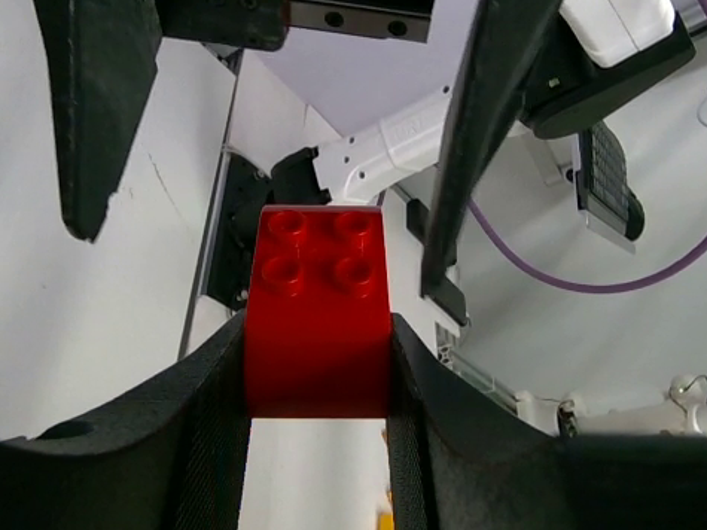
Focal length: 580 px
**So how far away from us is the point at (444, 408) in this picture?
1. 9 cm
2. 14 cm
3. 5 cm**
1

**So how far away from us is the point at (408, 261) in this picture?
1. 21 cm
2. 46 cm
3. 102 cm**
3

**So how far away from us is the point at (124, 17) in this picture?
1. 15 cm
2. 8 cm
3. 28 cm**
1

